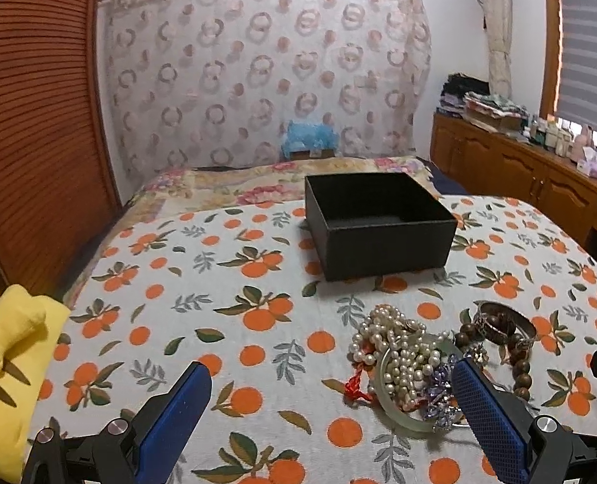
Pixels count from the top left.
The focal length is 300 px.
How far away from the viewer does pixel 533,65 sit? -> 129.5 centimeters
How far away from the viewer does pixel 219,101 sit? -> 186.2 centimeters
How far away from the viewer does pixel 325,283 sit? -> 27.3 centimeters
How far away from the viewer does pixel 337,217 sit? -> 36.8 centimeters
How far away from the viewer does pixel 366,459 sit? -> 13.7 centimeters
